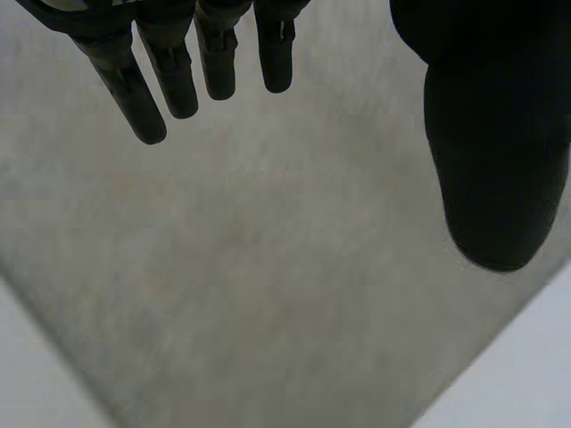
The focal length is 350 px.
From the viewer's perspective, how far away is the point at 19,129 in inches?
21.80

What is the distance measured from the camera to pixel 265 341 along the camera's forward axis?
53.8 centimetres

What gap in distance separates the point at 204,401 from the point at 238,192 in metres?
0.322

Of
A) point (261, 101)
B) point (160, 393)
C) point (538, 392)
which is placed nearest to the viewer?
point (538, 392)

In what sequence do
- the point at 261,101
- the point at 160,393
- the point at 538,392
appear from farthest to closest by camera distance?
the point at 261,101, the point at 160,393, the point at 538,392

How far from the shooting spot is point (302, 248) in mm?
565

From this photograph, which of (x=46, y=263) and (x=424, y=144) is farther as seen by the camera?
(x=424, y=144)

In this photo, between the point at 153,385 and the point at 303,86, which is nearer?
the point at 153,385

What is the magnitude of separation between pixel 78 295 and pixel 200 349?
0.201m

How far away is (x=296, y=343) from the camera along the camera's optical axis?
54.1 centimetres

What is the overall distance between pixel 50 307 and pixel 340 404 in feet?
1.510

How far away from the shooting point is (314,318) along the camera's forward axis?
550mm

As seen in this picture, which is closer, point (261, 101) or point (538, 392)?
point (538, 392)

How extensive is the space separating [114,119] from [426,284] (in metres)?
0.578

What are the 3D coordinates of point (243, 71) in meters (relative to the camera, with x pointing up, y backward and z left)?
(0.251, -0.603, 0.075)

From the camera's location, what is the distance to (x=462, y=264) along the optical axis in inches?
23.10

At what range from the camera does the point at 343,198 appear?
58.5cm

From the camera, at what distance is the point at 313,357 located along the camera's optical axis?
0.541 meters

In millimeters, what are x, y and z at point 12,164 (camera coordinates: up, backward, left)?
(82, -544, 429)

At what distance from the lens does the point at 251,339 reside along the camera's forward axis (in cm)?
53.6

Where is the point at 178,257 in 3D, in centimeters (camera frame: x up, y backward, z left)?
(-6.3, -54.4, 16.7)

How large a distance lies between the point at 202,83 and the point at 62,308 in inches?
16.45

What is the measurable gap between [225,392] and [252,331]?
9.8 centimetres
